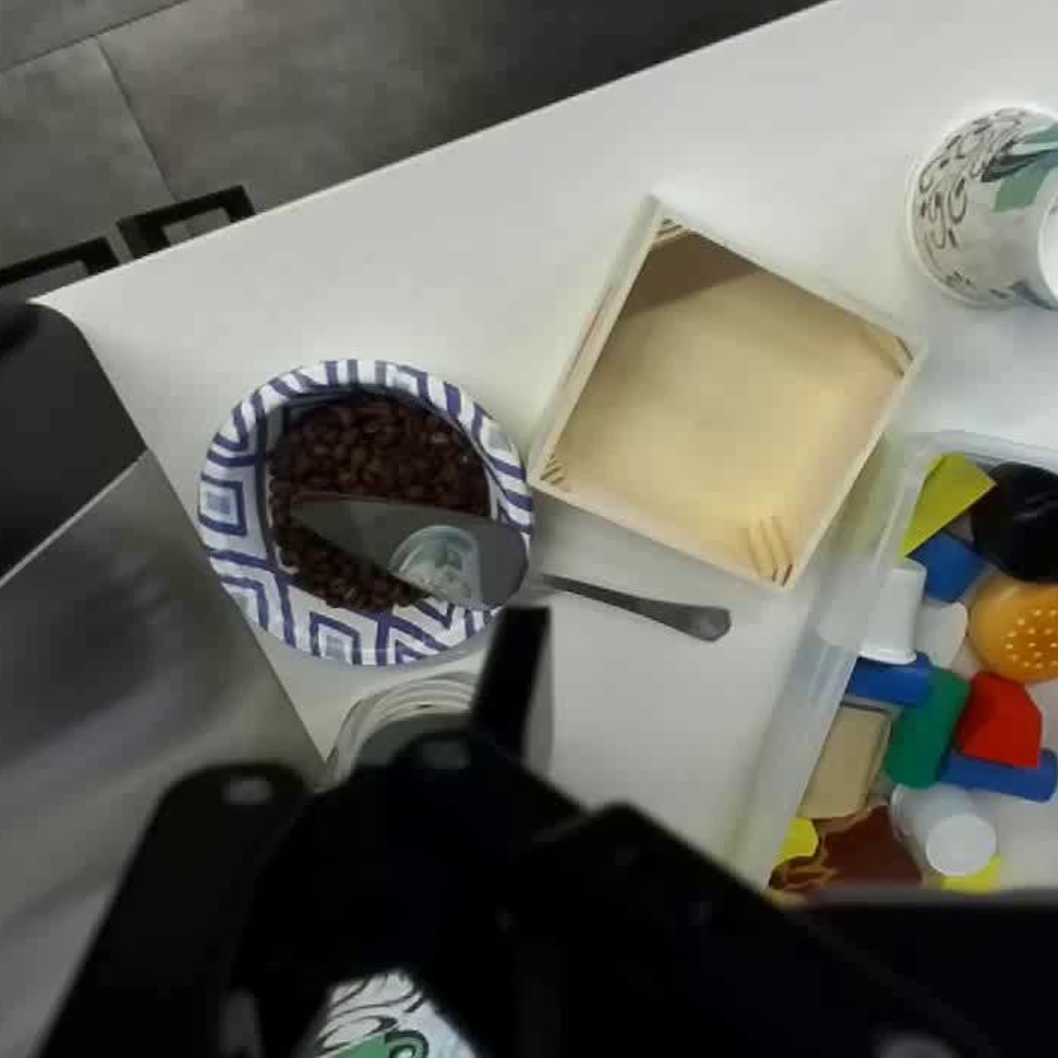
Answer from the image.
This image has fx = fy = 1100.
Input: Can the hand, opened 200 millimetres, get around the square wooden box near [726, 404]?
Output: Yes.
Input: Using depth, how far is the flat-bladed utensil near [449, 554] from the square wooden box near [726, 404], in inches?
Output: 6.0
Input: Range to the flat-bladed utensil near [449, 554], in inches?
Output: 20.8
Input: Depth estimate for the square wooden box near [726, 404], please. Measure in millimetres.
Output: 532
